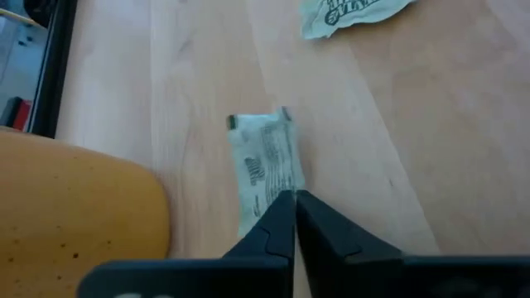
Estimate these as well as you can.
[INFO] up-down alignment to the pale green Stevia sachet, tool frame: Up by 7.5 centimetres
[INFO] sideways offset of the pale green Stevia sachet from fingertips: Right by 2.1 centimetres
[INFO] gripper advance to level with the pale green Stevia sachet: 5.5 centimetres
